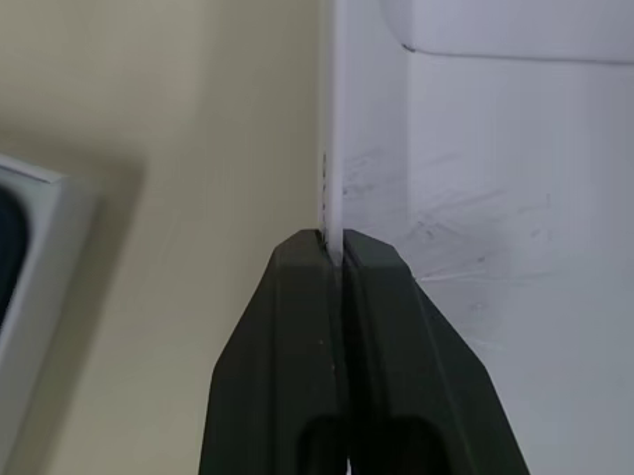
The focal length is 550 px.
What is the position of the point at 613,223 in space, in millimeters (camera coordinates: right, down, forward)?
(57, -3, 110)

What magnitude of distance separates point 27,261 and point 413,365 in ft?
0.300

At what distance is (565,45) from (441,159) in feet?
0.113

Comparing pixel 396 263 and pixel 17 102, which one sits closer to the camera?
pixel 396 263

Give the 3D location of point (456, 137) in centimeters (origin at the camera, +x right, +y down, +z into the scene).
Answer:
(2.6, -1.9, 10.5)

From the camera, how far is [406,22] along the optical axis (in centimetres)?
10.5

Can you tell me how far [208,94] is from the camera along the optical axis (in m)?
0.131

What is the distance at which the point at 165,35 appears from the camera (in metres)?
0.132

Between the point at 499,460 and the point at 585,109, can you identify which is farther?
the point at 585,109

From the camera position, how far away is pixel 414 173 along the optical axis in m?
0.105

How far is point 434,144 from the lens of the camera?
0.344ft

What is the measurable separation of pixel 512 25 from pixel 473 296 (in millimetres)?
53

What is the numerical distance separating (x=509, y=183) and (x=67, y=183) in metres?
0.098

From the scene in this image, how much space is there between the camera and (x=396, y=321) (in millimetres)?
70

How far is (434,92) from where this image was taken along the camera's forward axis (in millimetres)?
105

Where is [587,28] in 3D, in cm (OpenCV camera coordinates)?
(5.3, -4.1, 10.9)

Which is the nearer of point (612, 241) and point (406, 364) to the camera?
point (406, 364)

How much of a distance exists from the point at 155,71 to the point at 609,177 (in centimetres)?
10.4

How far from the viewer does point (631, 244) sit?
0.365 feet

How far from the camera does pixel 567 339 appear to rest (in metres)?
0.109
